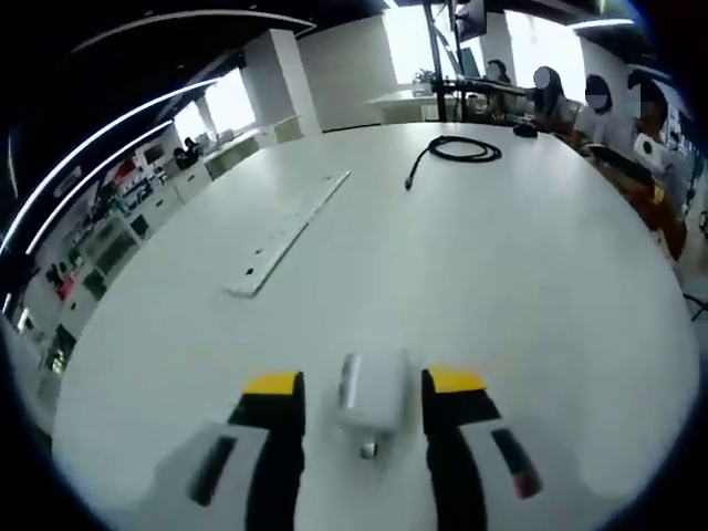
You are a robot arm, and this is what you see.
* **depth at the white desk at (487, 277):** 0.180 m
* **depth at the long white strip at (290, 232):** 0.295 m
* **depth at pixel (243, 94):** 3.906 m
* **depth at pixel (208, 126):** 4.696 m
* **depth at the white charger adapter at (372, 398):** 0.107 m
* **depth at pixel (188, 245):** 0.368 m
